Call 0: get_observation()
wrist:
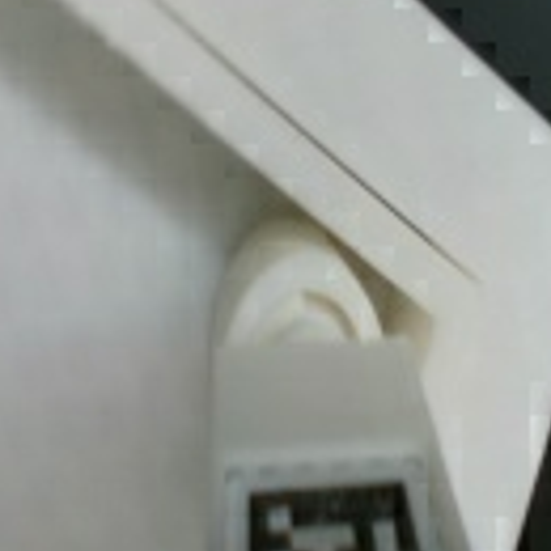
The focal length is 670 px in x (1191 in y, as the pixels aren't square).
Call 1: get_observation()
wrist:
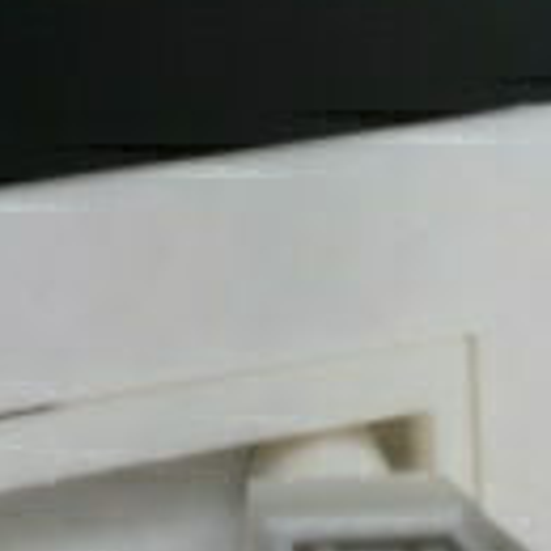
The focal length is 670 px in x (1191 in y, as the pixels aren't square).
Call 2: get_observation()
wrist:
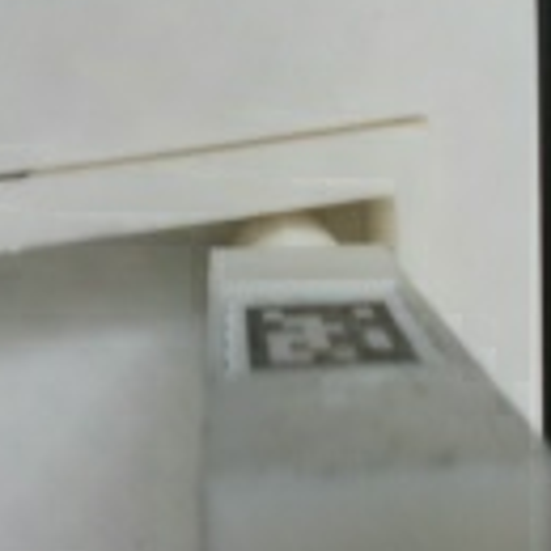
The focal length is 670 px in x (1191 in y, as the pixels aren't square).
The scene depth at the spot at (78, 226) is 11.5 cm.
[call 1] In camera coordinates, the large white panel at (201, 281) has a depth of 11.0 cm.
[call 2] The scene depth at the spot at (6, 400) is 14.4 cm.
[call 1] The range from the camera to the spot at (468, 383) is 11.2 cm.
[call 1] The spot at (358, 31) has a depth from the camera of 13.7 cm.
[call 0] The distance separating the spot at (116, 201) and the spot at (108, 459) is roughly 3.3 cm.
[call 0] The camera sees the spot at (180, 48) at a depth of 11.5 cm.
